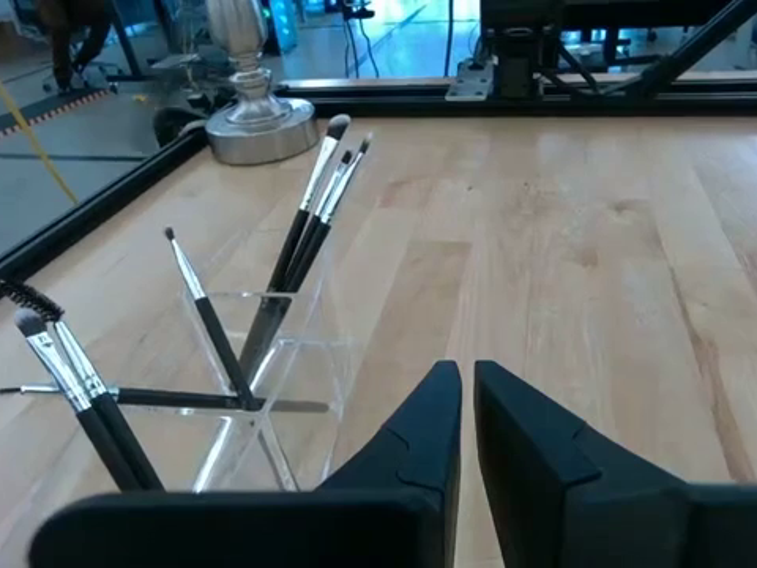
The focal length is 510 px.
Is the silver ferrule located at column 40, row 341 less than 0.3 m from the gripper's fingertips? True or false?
true
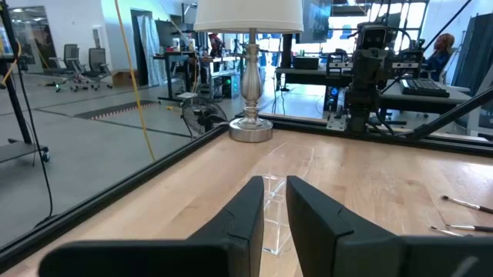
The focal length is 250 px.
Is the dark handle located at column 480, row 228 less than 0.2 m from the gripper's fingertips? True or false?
false
